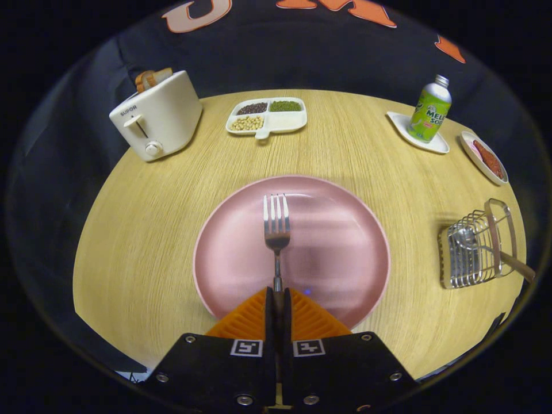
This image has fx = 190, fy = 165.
Depth estimate for the tray at x=267, y=117, please. Answer in a sentence. -> The distance between the lens and the tray at x=267, y=117 is 13 inches.
Range to the plate at x=343, y=230? Answer in a sentence. -> Measured from the camera, the plate at x=343, y=230 is 8 inches away.
In this picture, how far from the camera is the toaster at x=156, y=115? Answer in a sentence. -> The estimated depth of the toaster at x=156, y=115 from the camera is 9 inches.
Guess how far point x=123, y=241 is from the lens. Answer in a sentence. -> The distance between the lens and point x=123, y=241 is 9 inches.
Camera distance of point x=189, y=252? Answer in a sentence. -> The camera sees point x=189, y=252 at a depth of 9 inches.
Estimate the distance from the camera to point x=307, y=287. Answer in a sentence. -> The camera depth at point x=307, y=287 is 7 inches.
